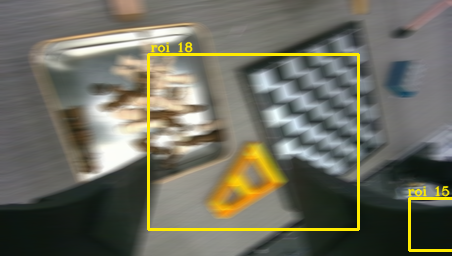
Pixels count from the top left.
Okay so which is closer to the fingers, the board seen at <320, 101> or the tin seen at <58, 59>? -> the tin
